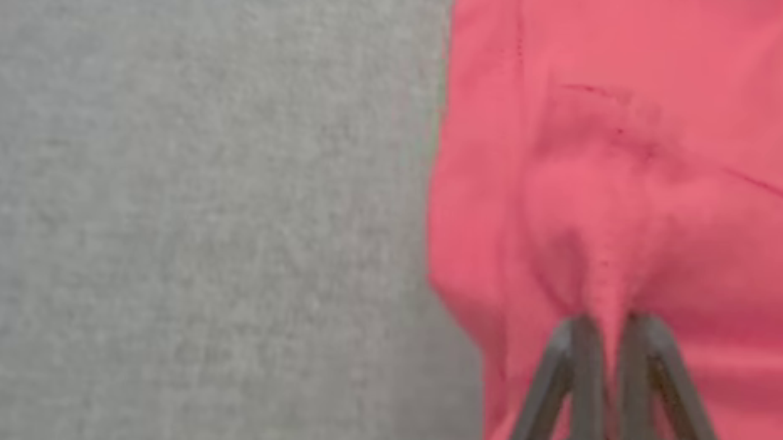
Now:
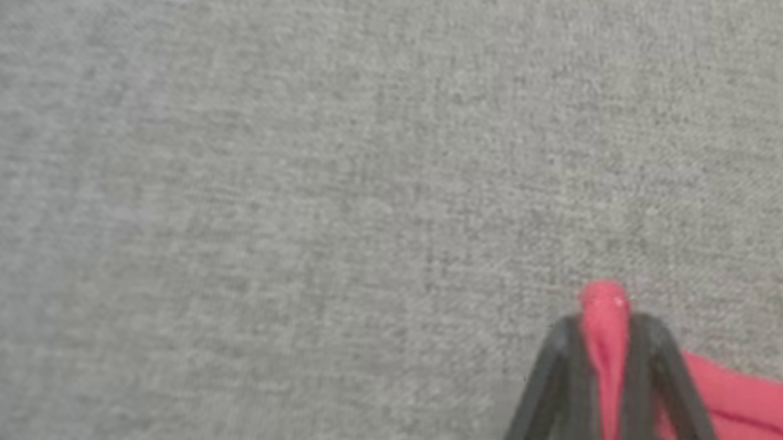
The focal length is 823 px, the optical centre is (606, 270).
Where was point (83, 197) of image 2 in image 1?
out of view
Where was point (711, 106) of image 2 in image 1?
out of view
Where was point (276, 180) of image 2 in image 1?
out of view
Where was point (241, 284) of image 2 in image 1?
out of view
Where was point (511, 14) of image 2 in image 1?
out of view
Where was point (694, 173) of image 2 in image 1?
out of view
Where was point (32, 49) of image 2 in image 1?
out of view
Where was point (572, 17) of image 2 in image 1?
out of view
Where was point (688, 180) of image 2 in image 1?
out of view
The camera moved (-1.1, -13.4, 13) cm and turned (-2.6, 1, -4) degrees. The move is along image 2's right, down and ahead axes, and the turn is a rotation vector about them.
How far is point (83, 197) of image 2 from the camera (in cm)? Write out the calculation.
In image 1: out of view, so can't triangulate
Estimated depth ≈ 10.3 cm
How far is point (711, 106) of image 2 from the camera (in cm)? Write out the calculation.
In image 1: out of view, so can't triangulate
Estimated depth ≈ 13.9 cm
